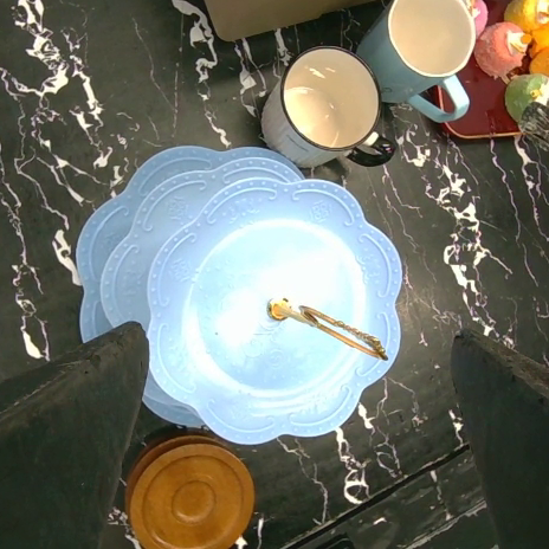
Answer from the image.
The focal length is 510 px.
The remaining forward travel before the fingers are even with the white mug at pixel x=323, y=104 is 0.295 meters.
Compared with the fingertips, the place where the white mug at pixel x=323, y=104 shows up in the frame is higher.
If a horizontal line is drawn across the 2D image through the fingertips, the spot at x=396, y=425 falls below it.
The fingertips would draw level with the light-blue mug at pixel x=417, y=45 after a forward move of 0.344 meters.
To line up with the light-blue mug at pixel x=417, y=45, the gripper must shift right.
